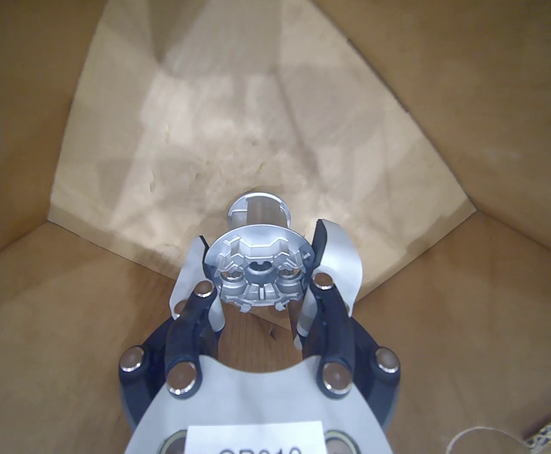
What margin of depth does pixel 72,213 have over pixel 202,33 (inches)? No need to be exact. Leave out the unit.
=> 2
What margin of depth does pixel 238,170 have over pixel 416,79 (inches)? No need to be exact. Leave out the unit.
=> 2
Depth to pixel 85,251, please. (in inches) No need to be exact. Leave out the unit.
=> 7
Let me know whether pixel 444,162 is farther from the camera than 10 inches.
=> Nope.
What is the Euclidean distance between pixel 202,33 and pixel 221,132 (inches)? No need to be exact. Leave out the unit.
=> 2
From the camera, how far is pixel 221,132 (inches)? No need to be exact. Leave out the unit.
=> 5
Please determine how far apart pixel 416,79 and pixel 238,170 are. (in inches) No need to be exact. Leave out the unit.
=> 5
